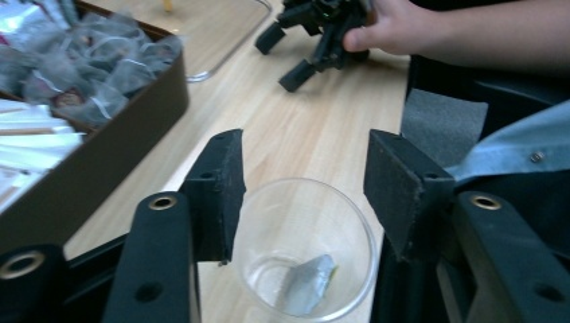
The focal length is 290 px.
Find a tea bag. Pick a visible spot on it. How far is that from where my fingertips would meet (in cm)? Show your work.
Where the fingertips would meet: pixel (311, 166), depth ≈ 11.2 cm
Tea bag: pixel (308, 283), depth ≈ 21.3 cm
Forward = object depth - fingertip depth = 21.3 - 11.2 = 10.1 cm
Right of the fingertips ≈ 0.7 cm
Down from the fingertips ≈ 8.7 cm
Distance = √(forward² + right² + down²) = √(10.1² + 0.7² + 8.7²) = 13.3 cm
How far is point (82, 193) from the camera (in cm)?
20.8
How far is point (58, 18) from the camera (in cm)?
28.5
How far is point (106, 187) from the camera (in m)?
0.23
